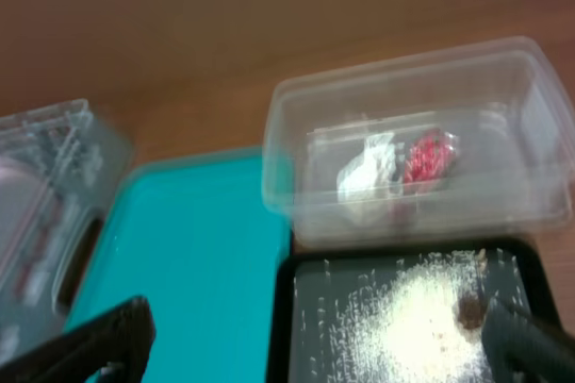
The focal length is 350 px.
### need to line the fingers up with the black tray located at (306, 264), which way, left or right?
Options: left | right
left

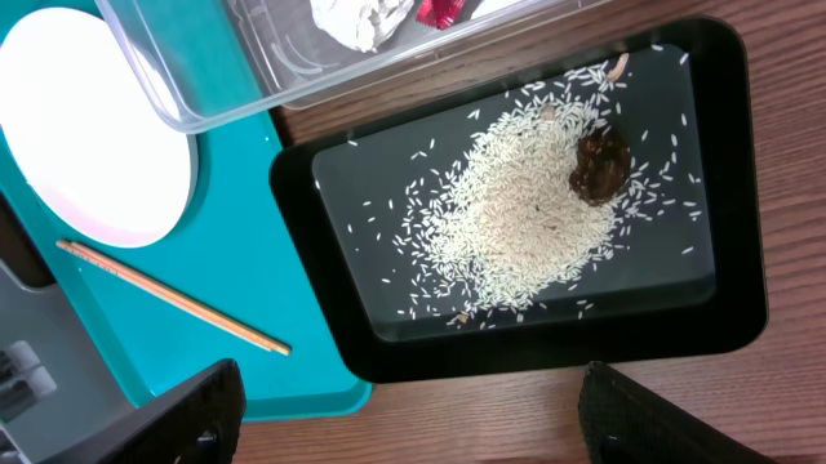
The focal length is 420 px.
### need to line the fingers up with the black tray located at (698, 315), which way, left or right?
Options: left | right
right

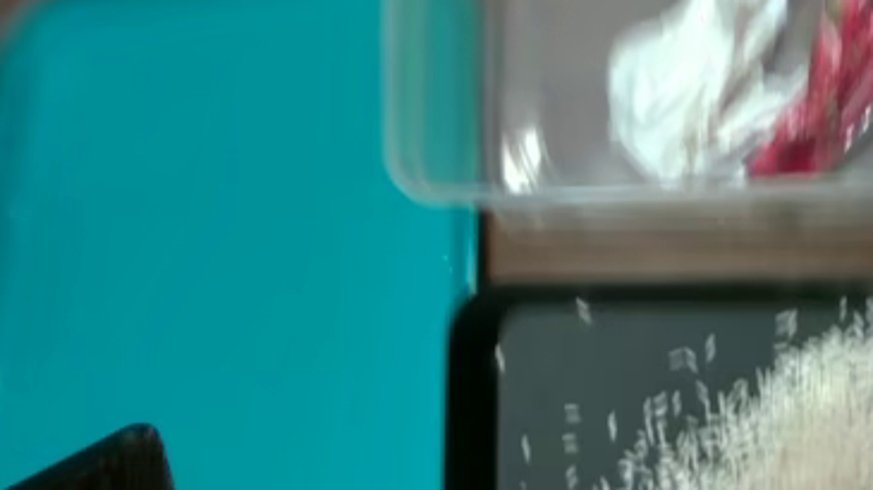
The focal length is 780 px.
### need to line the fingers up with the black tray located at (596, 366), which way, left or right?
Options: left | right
right

